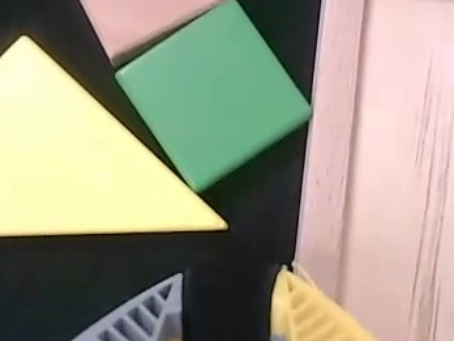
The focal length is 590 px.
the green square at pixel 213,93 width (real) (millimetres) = 37
